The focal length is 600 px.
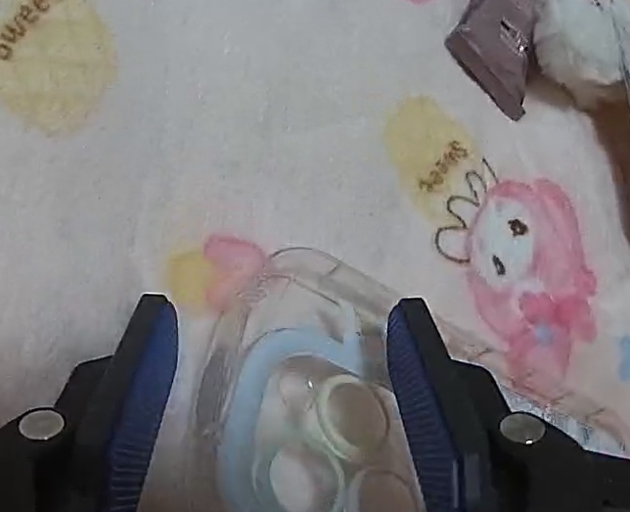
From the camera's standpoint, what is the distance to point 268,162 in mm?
141

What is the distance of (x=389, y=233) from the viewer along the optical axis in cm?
15.8

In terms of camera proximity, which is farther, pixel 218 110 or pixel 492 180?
pixel 492 180

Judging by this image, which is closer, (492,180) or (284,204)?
(284,204)

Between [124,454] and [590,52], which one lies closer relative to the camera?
[124,454]

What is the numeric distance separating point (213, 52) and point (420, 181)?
0.228ft

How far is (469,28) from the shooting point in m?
0.208

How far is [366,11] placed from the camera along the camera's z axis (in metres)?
0.185

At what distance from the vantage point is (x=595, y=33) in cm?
22.2

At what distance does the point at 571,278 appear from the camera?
0.644 ft

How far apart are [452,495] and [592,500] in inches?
0.73

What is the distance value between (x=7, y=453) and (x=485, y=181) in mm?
161

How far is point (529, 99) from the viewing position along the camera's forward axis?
0.219 meters

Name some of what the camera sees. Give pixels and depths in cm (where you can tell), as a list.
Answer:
- clear phone case (331,402)
- pink blanket (85,10): 12.0 cm
- brown tube (510,10): 22.1 cm

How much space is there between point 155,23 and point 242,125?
1.29 inches

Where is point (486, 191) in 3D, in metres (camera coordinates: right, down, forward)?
(0.055, -0.020, 0.188)

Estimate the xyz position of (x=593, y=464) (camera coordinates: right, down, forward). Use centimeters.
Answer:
(3.8, 3.0, 7.4)

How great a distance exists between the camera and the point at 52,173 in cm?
10.6
